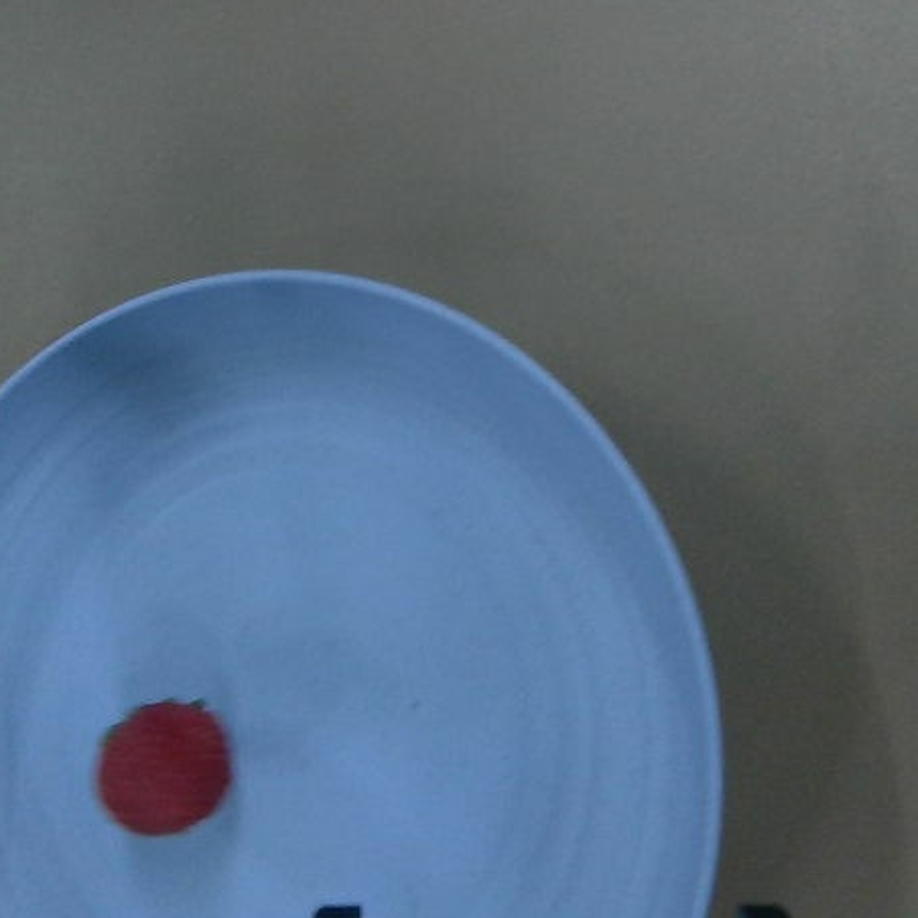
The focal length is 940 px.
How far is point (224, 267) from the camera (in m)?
0.26
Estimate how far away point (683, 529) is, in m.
0.22
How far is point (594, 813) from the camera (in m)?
0.21
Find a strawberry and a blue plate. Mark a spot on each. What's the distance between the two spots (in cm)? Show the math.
Strawberry: pixel (165, 758), depth ~ 23.6 cm
Blue plate: pixel (295, 500), depth ~ 24.6 cm
Gap across the image ~ 7.1 cm
Depth gap = 24.6 - 23.6 = 1.0 cm
Total distance = sqrt(gap across the image**2 + depth gap**2) = sqrt(7.1**2 + 1.0**2) = 7.2 cm
